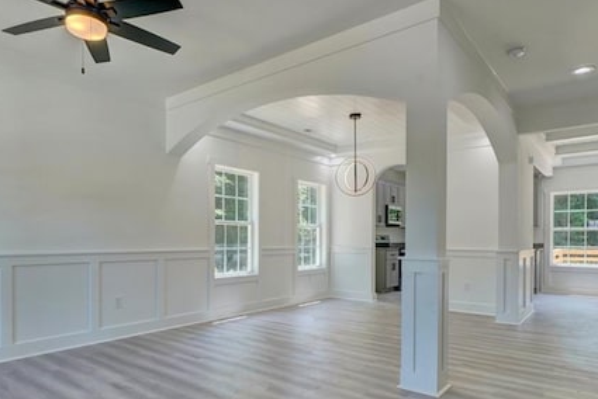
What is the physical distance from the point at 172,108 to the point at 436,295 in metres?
3.63

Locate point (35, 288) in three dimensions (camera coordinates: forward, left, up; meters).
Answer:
(3.55, 2.56, -0.87)

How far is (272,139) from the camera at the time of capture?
635cm

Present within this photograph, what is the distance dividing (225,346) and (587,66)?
14.8 feet

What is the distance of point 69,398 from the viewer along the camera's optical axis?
252cm

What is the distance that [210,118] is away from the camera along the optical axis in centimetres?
437

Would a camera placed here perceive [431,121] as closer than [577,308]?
Yes

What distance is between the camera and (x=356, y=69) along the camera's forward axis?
10.9 ft

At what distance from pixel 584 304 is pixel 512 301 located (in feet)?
9.44

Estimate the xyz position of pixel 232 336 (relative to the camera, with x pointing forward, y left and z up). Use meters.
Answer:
(4.33, 0.77, -1.58)

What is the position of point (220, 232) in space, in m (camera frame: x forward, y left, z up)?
(5.65, 1.17, -0.50)

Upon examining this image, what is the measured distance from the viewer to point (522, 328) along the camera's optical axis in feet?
16.8

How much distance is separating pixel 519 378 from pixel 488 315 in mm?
2860

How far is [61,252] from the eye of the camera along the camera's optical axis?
12.4 ft

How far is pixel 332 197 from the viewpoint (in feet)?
25.4

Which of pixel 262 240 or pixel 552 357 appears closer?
pixel 552 357

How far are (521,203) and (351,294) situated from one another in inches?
123

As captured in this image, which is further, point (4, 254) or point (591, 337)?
point (591, 337)

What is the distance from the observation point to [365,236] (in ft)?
24.0

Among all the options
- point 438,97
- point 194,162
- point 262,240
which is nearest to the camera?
point 438,97

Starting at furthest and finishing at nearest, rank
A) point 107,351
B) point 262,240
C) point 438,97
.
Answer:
1. point 262,240
2. point 107,351
3. point 438,97

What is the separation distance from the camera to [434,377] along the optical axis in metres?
2.79

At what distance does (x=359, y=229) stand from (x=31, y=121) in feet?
17.7
